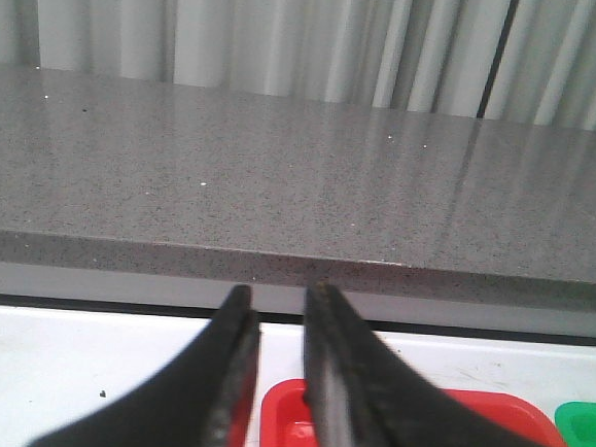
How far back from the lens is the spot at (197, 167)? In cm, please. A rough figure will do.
The spot at (197, 167) sits about 71 centimeters away.

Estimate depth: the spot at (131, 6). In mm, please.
Depth: 1021 millimeters.

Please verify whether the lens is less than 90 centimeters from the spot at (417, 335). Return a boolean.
True

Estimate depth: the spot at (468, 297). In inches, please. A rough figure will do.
About 23 inches.

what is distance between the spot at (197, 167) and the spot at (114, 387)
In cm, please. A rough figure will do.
Approximately 33 centimeters.

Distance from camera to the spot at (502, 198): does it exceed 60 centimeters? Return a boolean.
True

